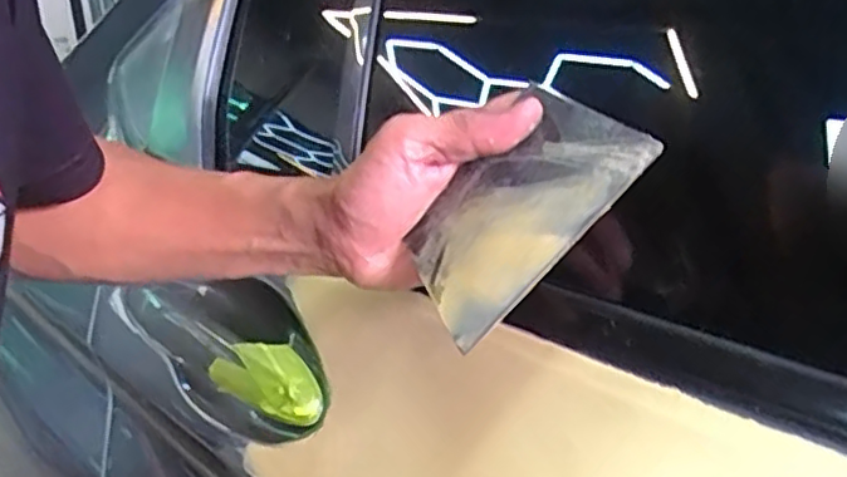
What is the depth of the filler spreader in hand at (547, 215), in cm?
36.1
